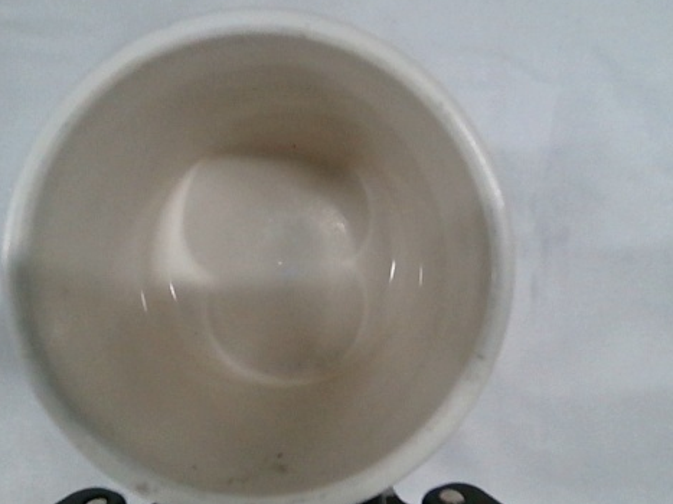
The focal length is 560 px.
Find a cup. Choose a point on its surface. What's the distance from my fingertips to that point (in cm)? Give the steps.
Where the fingertips would meet: pixel (288, 451), depth ≈ 16.4 cm
Cup: pixel (258, 254), depth ≈ 17.4 cm
Ahead = object depth - fingertip depth = 17.4 - 16.4 = 1.0 cm
Right of the fingertips ≈ -1.0 cm
Down from the fingertips ≈ -5.8 cm
Distance = sqrt(ahead^2 + right^2 + down^2) = sqrt(1.0^2 + (-1.0)^2 + (-5.8)^2) = 6.0 cm
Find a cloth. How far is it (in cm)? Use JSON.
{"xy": [604, 38], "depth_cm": 22.1}
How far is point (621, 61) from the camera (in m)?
0.221
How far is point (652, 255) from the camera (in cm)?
22.1
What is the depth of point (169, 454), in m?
0.116
